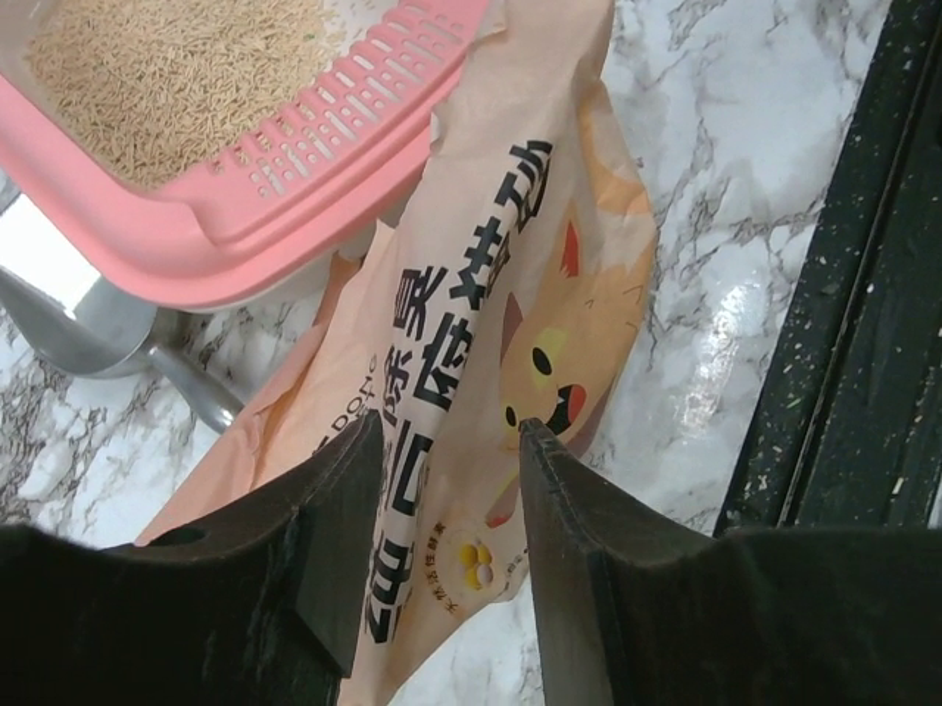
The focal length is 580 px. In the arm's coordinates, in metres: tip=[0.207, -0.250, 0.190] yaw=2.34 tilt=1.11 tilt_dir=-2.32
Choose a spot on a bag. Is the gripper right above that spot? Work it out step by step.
Bag: at (486, 316)
Where the gripper would land: (471, 448)
Gap right in the picture ≈ 0.007 m
Gap up in the picture ≈ 0.039 m
Picture right, in the arm's axes = (cos(yaw), sin(yaw)) = (cos(2.34), sin(2.34)) = (-0.696, 0.718)
Picture up, in the arm's axes = (-sin(yaw), cos(yaw)) = (-0.718, -0.696)
Move = gap right × picture right + gap up × picture up = 0.007 × (-0.696, 0.718) + 0.039 × (-0.718, -0.696) = (-0.033, -0.022) m
Target = tip + move = (0.207, -0.250) + (-0.033, -0.022) = (0.174, -0.272) m
Length of the move = √((-0.033)² + (-0.022)²) = 0.040 m
Lined up (within 0.02 m)? 0.040 ≥ 0.02, so no
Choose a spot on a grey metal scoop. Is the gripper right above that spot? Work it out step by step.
Grey metal scoop: at (86, 327)
Where the gripper would land: (471, 448)
Gap right in the picture ≈ -0.254 m
Gap up in the picture ≈ 0.087 m
Picture right, in the arm's axes = (cos(yaw), sin(yaw)) = (cos(2.34), sin(2.34)) = (-0.696, 0.718)
Picture up, in the arm's axes = (-sin(yaw), cos(yaw)) = (-0.718, -0.696)
Move = gap right × picture right + gap up × picture up = -0.254 × (-0.696, 0.718) + 0.087 × (-0.718, -0.696) = (0.114, -0.243) m
Target = tip + move = (0.207, -0.250) + (0.114, -0.243) = (0.321, -0.493) m
Length of the move = √(0.114² + (-0.243)²) = 0.268 m
Lined up (within 0.02 m)? 0.268 ≥ 0.02, so no
